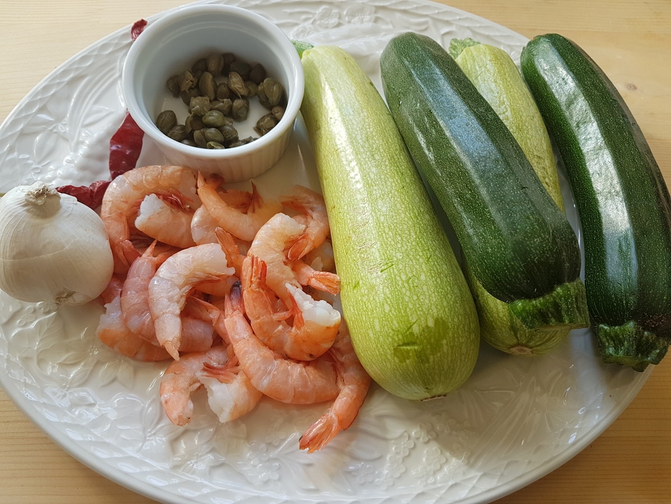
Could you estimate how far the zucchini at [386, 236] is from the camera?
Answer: About 332 mm
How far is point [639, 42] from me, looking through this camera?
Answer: About 453 mm
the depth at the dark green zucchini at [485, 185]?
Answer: About 318 mm
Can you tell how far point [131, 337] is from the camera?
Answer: About 345 mm
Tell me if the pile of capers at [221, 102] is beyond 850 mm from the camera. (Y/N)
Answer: N
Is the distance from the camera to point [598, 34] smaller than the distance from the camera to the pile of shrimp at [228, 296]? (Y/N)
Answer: N
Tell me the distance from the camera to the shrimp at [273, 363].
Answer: About 331 mm
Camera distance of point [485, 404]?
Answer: About 348 mm
